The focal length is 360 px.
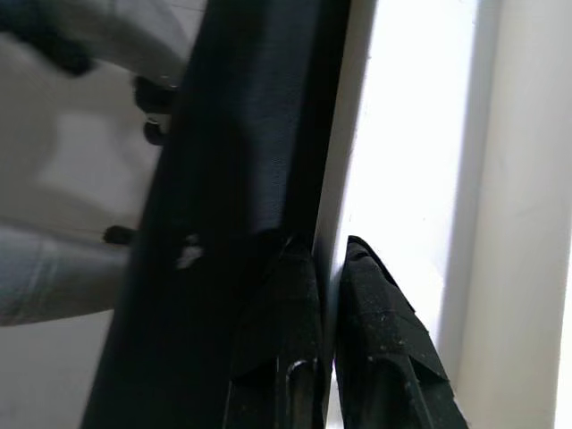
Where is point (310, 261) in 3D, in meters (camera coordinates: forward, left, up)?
(0.078, -0.005, -0.011)

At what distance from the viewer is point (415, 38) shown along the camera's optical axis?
0.146 m

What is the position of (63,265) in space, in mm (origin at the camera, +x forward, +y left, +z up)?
(367, 229, -57)

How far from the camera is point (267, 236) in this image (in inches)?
5.01

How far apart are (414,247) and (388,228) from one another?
0.014 metres

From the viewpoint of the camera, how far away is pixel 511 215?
140 mm

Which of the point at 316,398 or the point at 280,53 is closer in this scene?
the point at 316,398

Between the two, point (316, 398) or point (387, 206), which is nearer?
point (316, 398)

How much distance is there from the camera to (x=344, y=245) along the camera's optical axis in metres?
0.077

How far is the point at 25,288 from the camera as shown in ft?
1.122

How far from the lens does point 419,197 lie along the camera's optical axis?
141 millimetres

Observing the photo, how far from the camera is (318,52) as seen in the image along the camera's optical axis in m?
0.137

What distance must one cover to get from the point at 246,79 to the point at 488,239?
0.376ft

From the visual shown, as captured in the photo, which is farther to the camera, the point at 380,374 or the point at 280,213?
the point at 280,213

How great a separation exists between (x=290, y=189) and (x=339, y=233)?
5.5 centimetres

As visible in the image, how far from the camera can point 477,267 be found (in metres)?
0.146

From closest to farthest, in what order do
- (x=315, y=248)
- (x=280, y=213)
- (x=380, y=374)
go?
1. (x=380, y=374)
2. (x=315, y=248)
3. (x=280, y=213)

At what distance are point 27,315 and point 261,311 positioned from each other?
40.1 centimetres

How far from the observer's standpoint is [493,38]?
6.15 inches

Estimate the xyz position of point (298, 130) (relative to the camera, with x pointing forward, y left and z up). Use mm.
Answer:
(134, -4, 30)

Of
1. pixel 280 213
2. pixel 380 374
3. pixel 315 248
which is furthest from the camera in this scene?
pixel 280 213

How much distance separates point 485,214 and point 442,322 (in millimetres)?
48

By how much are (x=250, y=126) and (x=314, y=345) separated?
0.091 meters
